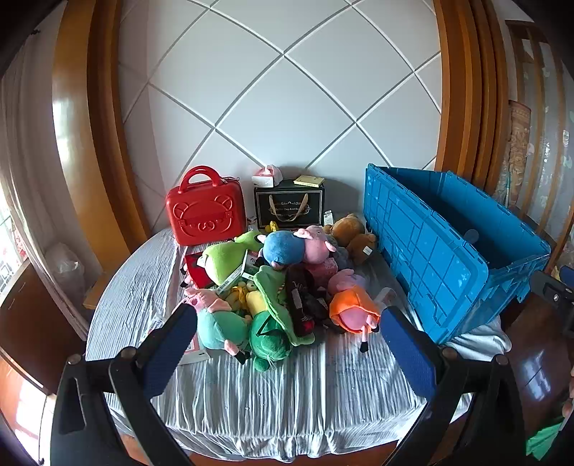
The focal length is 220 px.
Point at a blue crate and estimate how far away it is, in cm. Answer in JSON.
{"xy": [457, 284], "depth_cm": 32.8}
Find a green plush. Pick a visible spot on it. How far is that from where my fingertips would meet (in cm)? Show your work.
Where the fingertips would meet: at (285, 299), depth ≈ 13.1 cm
Green plush: at (268, 279), depth ≈ 46.0 cm
Forward = object depth − fingertip depth = 46.0 − 13.1 = 32.9 cm
Right of the fingertips ≈ -3.8 cm
Down from the fingertips ≈ 4.4 cm
Distance = √(forward² + right² + down²) = √(32.9² + (-3.8)² + 4.4²) = 33.4 cm
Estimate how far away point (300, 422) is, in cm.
33.8
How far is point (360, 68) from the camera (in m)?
0.58
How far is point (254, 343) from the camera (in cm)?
41.9
